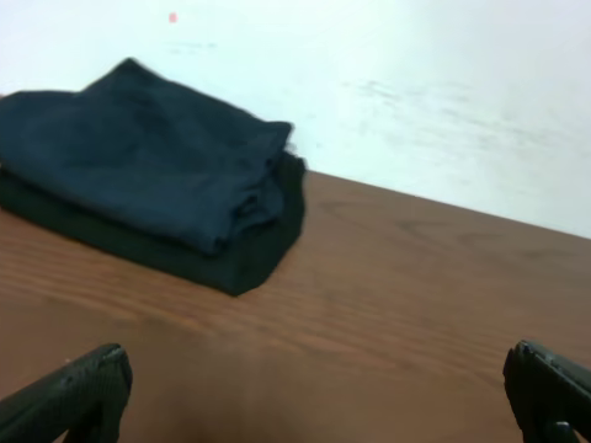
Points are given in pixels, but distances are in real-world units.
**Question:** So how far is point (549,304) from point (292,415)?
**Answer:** 14.5 inches

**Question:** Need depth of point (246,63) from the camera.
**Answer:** 21.9 inches

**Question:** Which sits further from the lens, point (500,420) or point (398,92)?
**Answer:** point (398,92)

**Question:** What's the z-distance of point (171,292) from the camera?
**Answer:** 14.3 inches

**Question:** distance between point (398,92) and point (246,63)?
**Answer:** 8.5 inches

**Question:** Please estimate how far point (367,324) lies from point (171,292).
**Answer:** 7.2 inches

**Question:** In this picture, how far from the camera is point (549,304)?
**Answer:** 18.7 inches

